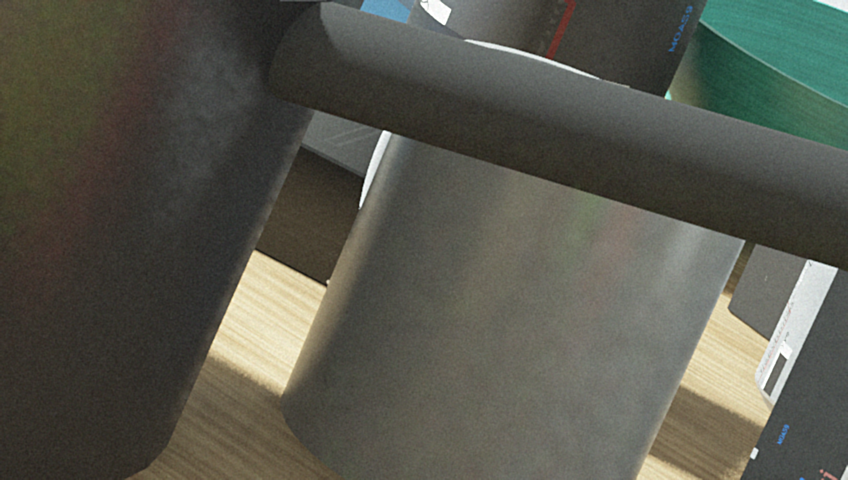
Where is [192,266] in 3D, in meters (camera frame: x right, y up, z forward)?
(-0.048, -0.005, 0.666)

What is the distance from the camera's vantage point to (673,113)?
2.039 feet

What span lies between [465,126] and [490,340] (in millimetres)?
102

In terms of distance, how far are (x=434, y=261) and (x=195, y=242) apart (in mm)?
83

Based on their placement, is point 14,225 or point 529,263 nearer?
point 14,225

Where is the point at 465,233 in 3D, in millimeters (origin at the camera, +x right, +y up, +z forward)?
(9, 1, 724)

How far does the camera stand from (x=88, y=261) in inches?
25.18

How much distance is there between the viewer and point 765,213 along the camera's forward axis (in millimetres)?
610

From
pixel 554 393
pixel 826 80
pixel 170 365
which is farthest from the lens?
pixel 826 80

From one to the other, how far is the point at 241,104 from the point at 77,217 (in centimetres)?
4.2

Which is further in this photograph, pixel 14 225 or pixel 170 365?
pixel 170 365

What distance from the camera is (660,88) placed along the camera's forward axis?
104.6cm

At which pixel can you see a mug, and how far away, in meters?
(499, 325), 0.724 meters

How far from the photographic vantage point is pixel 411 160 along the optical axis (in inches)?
29.00

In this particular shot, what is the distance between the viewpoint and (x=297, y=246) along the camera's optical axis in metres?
0.870

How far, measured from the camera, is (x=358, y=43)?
64.3 cm

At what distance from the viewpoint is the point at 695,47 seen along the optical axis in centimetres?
107.6

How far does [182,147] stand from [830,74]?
1.963 ft
